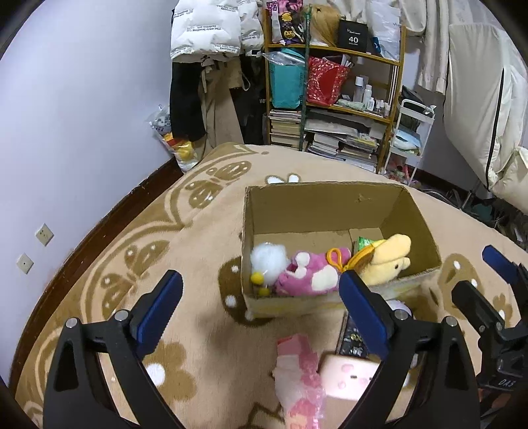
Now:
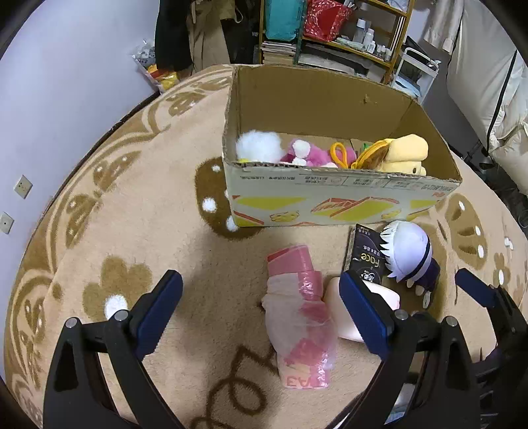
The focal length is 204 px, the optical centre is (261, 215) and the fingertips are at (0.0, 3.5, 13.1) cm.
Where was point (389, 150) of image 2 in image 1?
[373, 256]
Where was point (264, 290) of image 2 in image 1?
[274, 364]
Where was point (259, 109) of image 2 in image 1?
[269, 218]
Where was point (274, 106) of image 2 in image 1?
[281, 215]
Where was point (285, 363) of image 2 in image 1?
[289, 415]
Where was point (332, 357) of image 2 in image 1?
[323, 410]
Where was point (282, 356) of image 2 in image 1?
[287, 410]
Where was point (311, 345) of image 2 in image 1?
[307, 403]
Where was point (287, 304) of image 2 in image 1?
[290, 376]
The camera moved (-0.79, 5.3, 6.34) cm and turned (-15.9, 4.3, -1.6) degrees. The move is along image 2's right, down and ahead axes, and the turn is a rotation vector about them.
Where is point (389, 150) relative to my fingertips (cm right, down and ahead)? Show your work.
Same point in image 1: (373, 256)
Lens distortion: too large to triangulate
Depth ≈ 16.1 cm
Right of the camera ≈ 12.3 cm
Down from the camera ≈ -6.2 cm
From the fingertips = (right, down, depth) - fingertips = (12.3, -6.2, 16.1) - (0.0, 3.5, 13.1) = (12.3, -9.7, 3.0) cm
Would closing now pinch that exact spot? no
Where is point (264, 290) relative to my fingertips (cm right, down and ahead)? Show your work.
Same point in image 1: (274, 364)
Lens distortion: too large to triangulate
Depth ≈ 19.1 cm
Right of the camera ≈ 0.3 cm
Down from the camera ≈ 7.4 cm
From the fingertips = (right, down, depth) - fingertips = (0.3, 7.4, 19.1) - (0.0, 3.5, 13.1) = (0.3, 3.9, 6.0) cm
Would closing now pinch that exact spot? no
